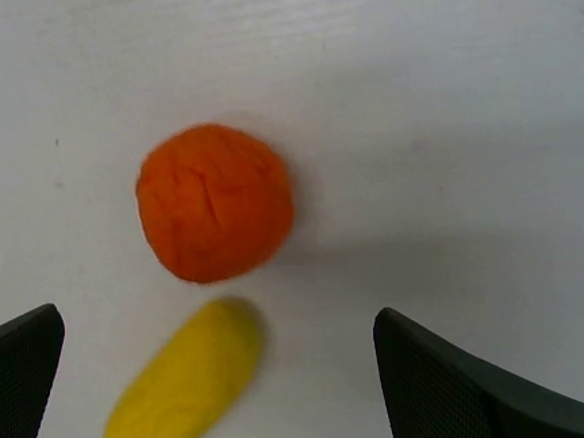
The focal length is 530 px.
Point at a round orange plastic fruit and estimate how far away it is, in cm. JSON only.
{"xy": [214, 188], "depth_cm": 19.2}
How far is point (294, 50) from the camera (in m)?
0.216
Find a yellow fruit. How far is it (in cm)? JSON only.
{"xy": [204, 365], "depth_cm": 25.4}
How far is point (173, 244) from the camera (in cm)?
20.0
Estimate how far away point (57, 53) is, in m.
0.244
